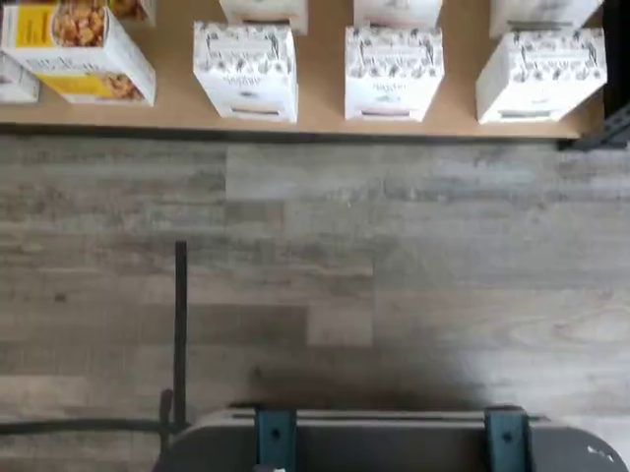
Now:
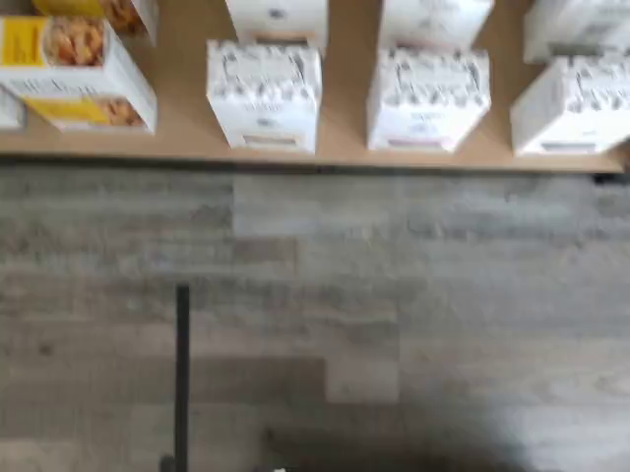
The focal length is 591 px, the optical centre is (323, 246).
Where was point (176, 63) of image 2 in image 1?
[173, 41]
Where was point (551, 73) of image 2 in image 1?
[500, 47]
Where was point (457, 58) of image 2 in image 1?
[413, 35]
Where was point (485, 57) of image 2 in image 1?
[439, 33]
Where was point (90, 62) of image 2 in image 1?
[91, 42]
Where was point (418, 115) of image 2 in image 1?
[381, 86]
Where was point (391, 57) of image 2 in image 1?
[355, 34]
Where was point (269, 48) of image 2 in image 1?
[247, 28]
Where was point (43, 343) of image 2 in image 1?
[59, 292]
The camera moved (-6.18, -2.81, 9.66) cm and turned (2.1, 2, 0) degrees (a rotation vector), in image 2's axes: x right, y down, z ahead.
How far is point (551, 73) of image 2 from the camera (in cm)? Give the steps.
Match in image 1: (500, 47)
Lens distortion: small
With the camera's turn undone = (500, 47) rotated by (-2.1, -2, 0) degrees = (476, 73)
Parallax in x = 476 - 551 = -75 px
Pixels from centre = 476 - 323 = 153 px
Depth = (focal length · move right - pixels from centre · move ahead) / parallax = (591 · (-6.18) - 153 · 9.66) / (-75) = (-3652.38 - 1477.98) / (-75) = -5130.36 / (-75) = 68.4 cm
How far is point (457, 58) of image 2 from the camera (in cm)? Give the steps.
Match in image 1: (413, 35)
Lens distortion: small
With the camera's turn undone = (413, 35) rotated by (-2.1, -2, 0) degrees = (391, 60)
Parallax in x = 391 - 457 = -66 px
Pixels from centre = 391 - 323 = 68 px
Depth = (focal length · move right - pixels from centre · move ahead) / parallax = (591 · (-6.18) - 68 · 9.66) / (-66) = (-3652.38 - 656.88) / (-66) = -4309.26 / (-66) = 65.3 cm
